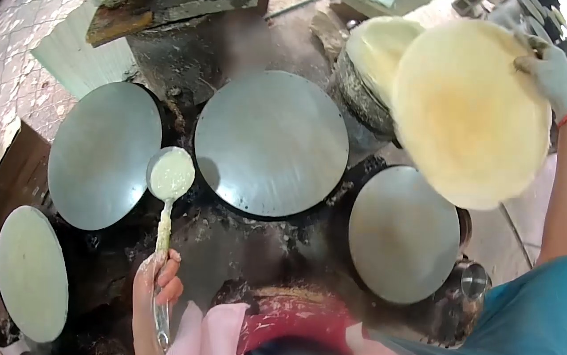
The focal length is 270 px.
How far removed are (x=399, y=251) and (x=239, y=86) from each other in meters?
0.605

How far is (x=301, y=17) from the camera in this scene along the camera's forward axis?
63.74 inches

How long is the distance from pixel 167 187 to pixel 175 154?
0.197ft

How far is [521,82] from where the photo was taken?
28.9 centimetres

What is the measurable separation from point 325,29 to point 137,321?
1.662m

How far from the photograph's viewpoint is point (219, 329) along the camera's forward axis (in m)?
0.304

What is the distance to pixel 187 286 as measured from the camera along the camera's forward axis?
4.061 ft

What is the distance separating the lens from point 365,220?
644mm

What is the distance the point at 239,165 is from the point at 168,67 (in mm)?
453

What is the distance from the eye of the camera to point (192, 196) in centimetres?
83.9

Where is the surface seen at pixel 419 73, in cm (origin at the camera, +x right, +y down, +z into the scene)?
(27.1, -23.5, 50.1)

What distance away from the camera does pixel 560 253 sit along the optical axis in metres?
0.186

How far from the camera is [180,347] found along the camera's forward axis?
0.279 m

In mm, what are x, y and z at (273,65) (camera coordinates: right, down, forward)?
(-84, -675, 1557)

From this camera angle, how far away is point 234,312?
0.348 m

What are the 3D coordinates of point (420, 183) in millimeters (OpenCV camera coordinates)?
(387, 8, 709)

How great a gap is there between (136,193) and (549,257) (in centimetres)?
78.3
